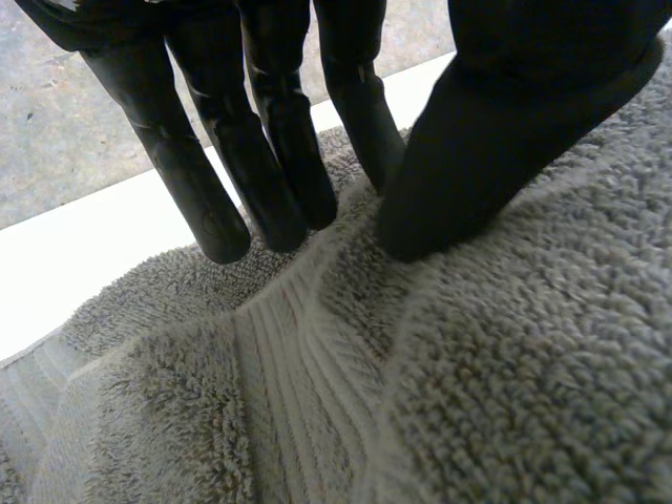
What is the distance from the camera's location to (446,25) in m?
0.71

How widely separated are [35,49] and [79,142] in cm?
9.8

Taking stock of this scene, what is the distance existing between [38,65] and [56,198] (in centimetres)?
14.4

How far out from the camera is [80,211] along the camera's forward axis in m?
0.44

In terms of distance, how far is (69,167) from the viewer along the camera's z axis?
478mm

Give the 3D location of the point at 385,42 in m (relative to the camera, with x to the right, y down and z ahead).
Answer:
(0.078, -0.340, 0.655)

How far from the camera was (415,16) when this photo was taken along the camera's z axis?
2.207ft

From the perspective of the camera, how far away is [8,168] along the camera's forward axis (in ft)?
1.47

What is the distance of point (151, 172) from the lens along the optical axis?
0.51 m

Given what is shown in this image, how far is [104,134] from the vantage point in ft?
1.60

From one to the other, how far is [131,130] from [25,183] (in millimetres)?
129

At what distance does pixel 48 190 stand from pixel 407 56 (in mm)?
563

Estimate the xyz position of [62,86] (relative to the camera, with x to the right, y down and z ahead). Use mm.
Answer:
(-304, -187, 453)

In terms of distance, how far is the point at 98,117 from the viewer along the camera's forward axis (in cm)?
47.9

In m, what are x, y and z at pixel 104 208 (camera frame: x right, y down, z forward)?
(-0.239, -0.048, 0.421)

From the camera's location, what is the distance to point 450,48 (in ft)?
2.41
